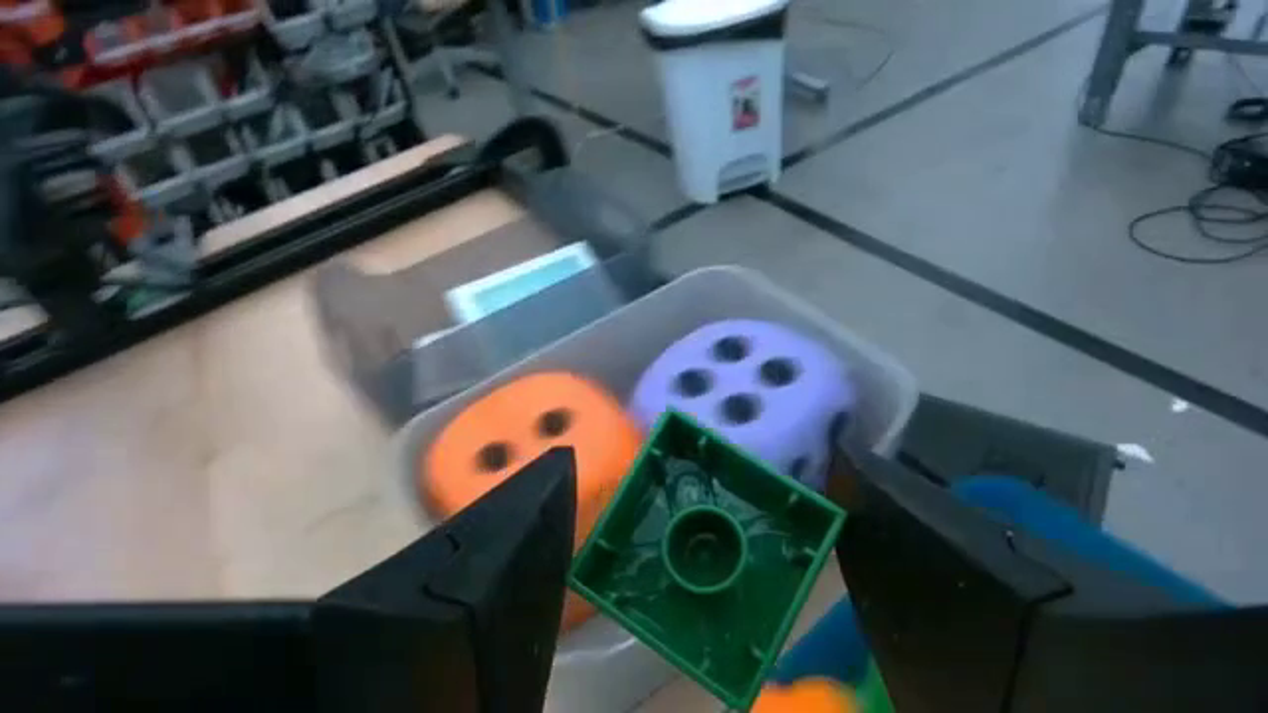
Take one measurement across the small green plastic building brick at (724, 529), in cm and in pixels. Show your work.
Physical size ≈ 3.3 cm
Endpoints: (654, 648), (763, 464)
Size in pixels = √((763 − 654)² + (648 − 464)²) = 214 px
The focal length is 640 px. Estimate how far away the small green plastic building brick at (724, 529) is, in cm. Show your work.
Depth = focal length × physical size ÷ size in pixels = 640 × 3.3 ÷ 214 = 9.9 cm
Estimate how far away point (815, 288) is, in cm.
177.8
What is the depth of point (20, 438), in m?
0.47
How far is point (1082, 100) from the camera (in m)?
2.30
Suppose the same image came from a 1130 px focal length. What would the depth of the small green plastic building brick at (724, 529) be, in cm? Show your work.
Depth = focal length × physical size ÷ size in pixels = 1130 × 3.3 ÷ 214 = 17.4 cm
